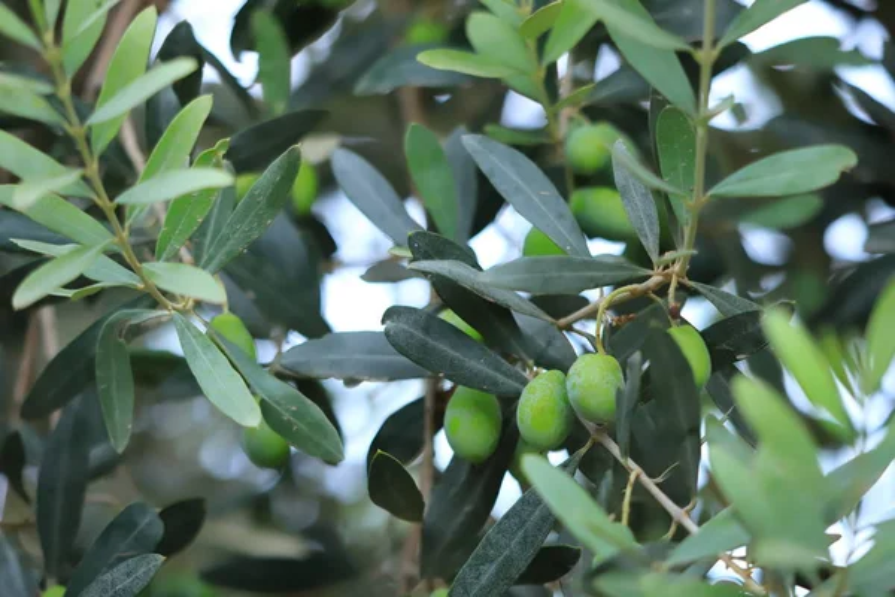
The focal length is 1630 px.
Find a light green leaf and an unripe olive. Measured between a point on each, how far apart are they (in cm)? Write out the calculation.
Light green leaf: at (788, 172), depth ≈ 41.0 cm
Unripe olive: at (545, 411), depth ≈ 45.3 cm
Difference in the image plane ≈ 8.6 cm
Depth difference = 45.3 - 41.0 = 4.3 cm
Distance = √(difference in the image plane² + depth difference²) = √(8.6² + 4.3²) = 9.6 cm
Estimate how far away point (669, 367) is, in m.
0.433
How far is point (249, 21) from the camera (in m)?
0.615
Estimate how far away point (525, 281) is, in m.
0.443
